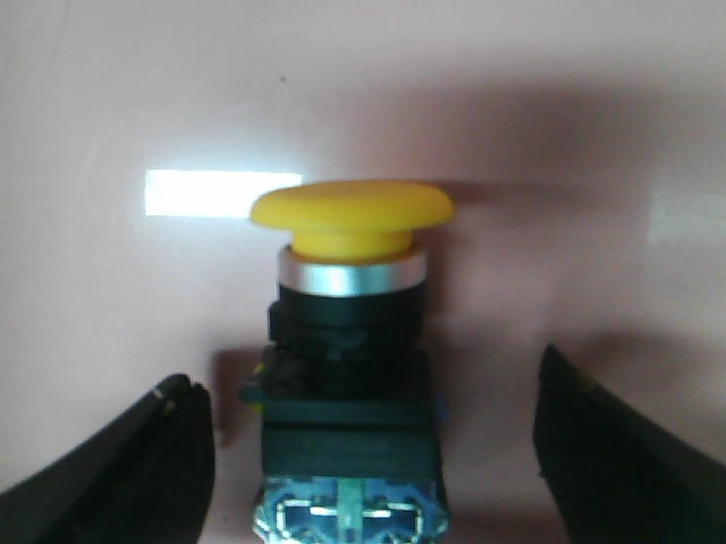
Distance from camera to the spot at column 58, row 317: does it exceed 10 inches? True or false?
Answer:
false
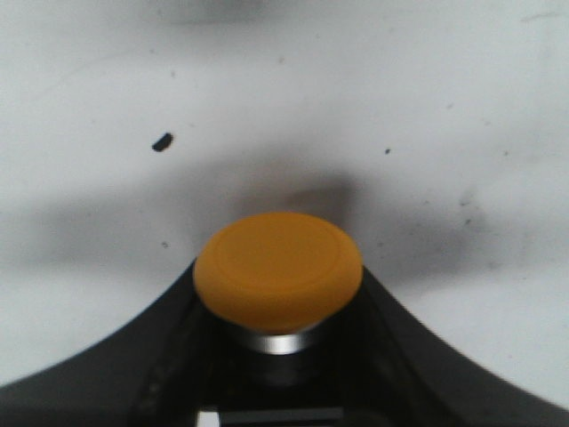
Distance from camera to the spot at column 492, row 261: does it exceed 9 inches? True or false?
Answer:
false
